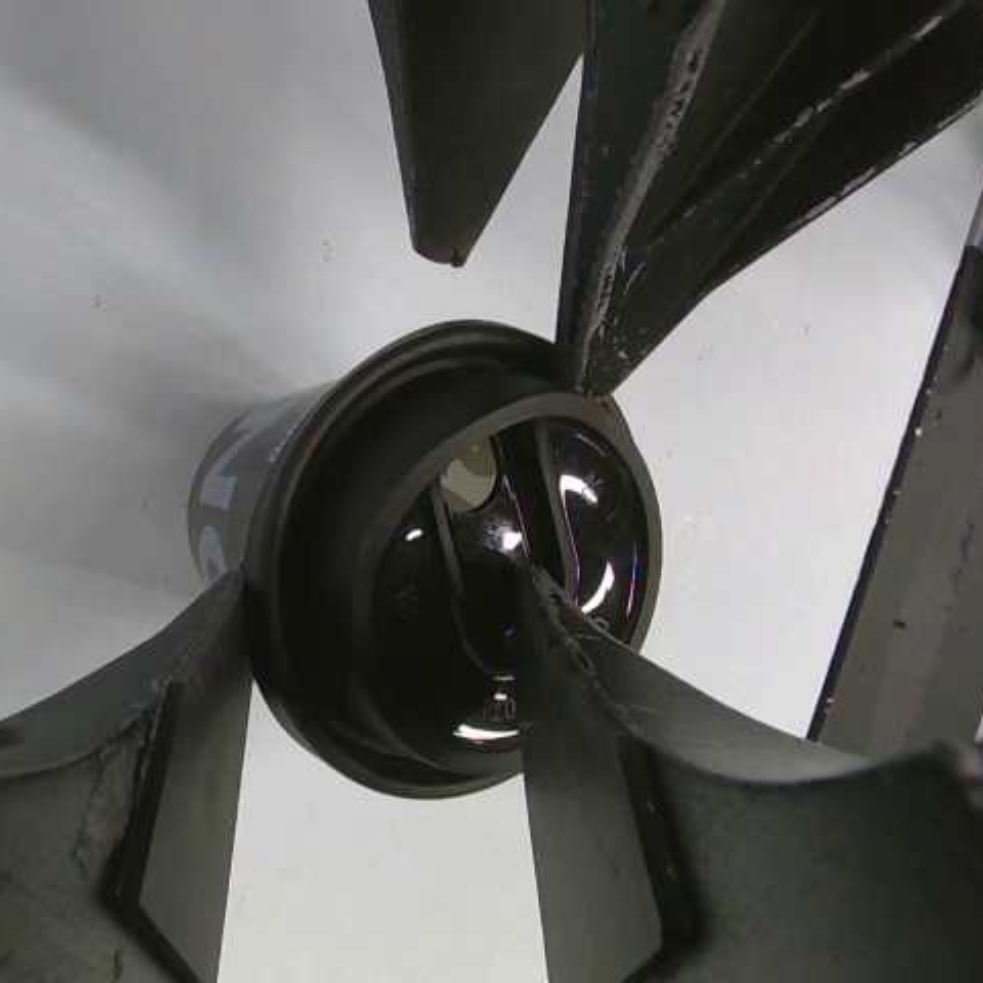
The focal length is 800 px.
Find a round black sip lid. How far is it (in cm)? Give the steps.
Position in the image: (447, 469)
Edges: (287, 726), (592, 400)
Apparent size = sqrt((592 - 287)^2 + (726 - 400)^2) = 446 px
Physical size: about 7.9 cm
Distance = focal length * physical size / apparent size = 800 * 7.9 / 446 = 14.2 cm
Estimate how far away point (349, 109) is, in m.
0.232
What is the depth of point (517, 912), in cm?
28.0
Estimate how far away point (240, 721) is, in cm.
12.6
